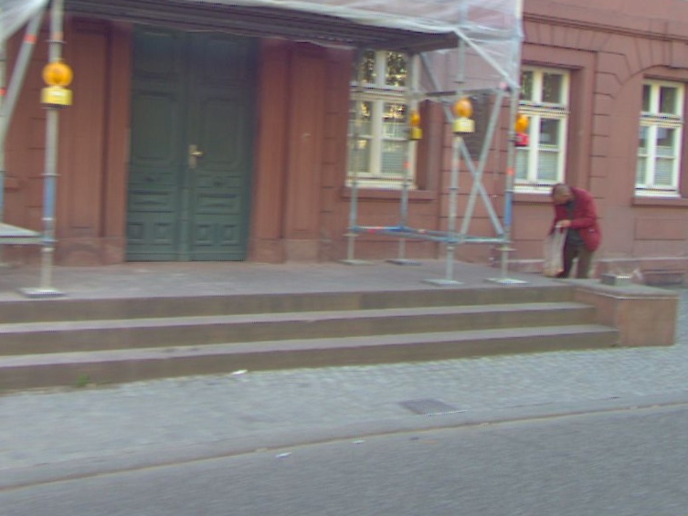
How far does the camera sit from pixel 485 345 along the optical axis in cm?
864

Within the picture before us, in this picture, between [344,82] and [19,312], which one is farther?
[344,82]

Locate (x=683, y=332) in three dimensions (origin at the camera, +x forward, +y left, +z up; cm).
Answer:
(1054, -351, -74)

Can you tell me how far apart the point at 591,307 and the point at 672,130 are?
241 inches

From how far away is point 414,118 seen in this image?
1148 cm

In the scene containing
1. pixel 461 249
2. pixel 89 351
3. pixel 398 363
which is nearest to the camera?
pixel 89 351

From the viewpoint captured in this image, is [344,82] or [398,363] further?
[344,82]

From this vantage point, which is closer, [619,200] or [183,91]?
[183,91]

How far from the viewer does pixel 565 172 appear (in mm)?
13423

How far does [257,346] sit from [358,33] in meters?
4.04

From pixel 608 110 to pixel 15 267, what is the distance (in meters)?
9.10

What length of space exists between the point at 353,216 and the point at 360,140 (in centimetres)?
99

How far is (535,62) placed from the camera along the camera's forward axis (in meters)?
13.1

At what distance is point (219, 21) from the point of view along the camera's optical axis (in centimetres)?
906

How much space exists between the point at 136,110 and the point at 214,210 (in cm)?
141

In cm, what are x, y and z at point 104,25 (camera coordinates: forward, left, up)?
(861, 237, 223)

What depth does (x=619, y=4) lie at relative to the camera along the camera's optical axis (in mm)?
13493

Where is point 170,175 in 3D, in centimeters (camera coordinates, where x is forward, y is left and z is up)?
(958, 188, 85)

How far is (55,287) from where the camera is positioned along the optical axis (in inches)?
268

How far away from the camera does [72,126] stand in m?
8.48

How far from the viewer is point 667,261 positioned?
1468 centimetres

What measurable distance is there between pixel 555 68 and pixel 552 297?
476 cm

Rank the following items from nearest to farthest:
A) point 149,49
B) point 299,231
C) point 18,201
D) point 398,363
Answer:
point 398,363
point 18,201
point 149,49
point 299,231
